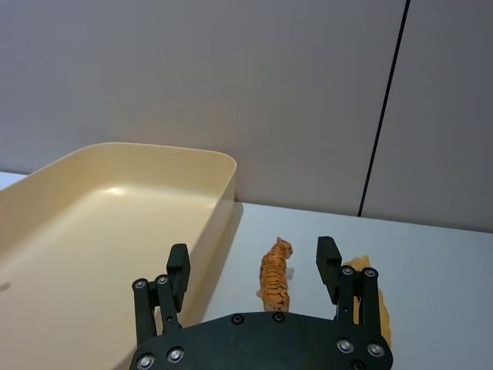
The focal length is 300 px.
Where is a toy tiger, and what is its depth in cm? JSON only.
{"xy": [273, 292], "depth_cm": 26.2}
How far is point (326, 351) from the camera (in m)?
0.101
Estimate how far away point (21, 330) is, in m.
0.289
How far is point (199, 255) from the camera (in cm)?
28.7
